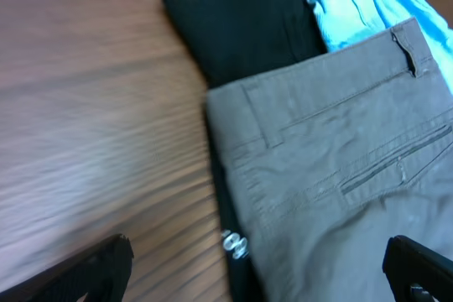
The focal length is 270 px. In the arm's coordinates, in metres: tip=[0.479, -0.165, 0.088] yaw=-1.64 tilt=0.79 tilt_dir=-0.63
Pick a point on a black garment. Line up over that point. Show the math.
Black garment: pixel (244, 34)
Where the gripper would land: (188, 230)
Error right in the picture ≈ 0.024 m
Error up in the picture ≈ 0.135 m
Picture right, in the arm's axes = (cos(yaw), sin(yaw)) = (cos(-1.64), sin(-1.64)) = (-0.069, -0.998)
Picture up, in the arm's axes = (-sin(yaw), cos(yaw)) = (0.998, -0.069)
Move = error right × picture right + error up × picture up = 0.024 × (-0.069, -0.998) + 0.135 × (0.998, -0.069) = (0.133, -0.033) m
Target = tip + move = (0.479, -0.165) + (0.133, -0.033) = (0.612, -0.198) m
Distance to move = √(0.133² + (-0.033)²) = 0.137 m
Lined up before the move (within 0.02 m)? 0.137 ≥ 0.02, so no
